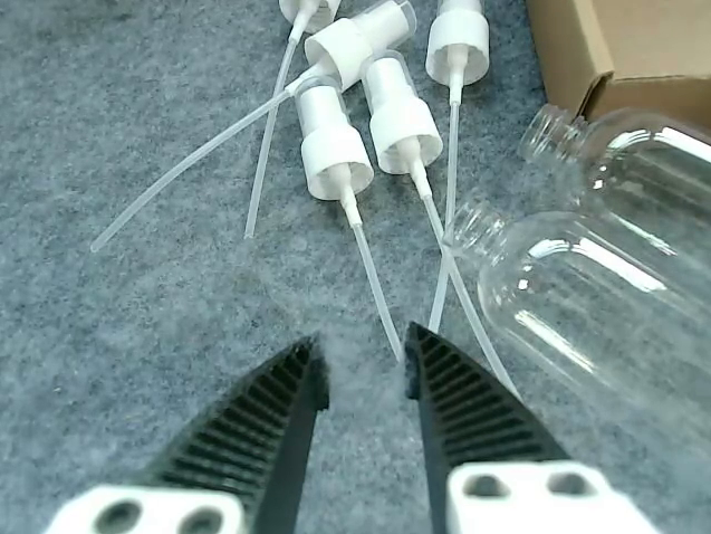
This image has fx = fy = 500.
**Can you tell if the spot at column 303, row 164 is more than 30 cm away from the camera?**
nope

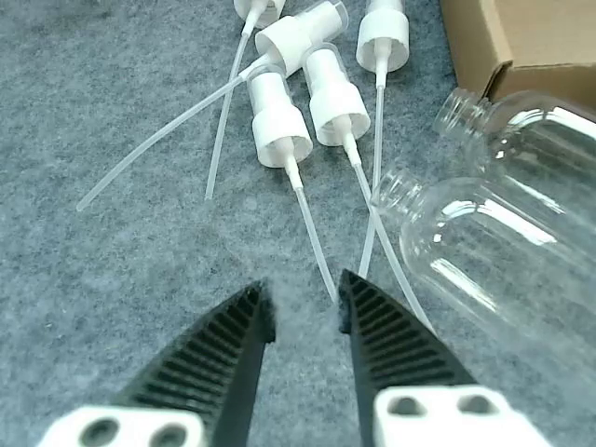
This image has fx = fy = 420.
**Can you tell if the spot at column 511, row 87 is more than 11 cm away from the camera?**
yep

